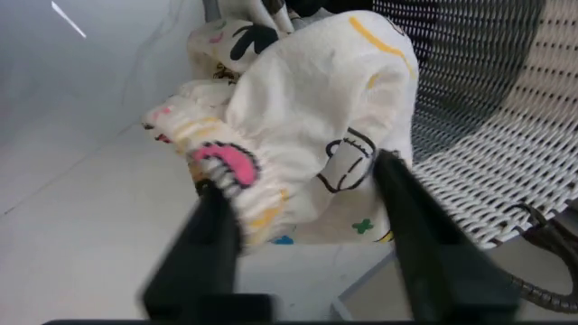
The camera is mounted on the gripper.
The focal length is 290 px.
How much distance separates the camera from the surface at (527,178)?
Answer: 34.7 centimeters
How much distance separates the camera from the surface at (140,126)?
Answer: 55.1 centimeters
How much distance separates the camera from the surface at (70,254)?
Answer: 62.1 centimeters
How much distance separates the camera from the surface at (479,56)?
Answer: 46.4 centimeters
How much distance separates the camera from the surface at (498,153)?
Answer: 39.3 centimeters
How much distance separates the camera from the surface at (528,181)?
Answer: 34.3 centimeters
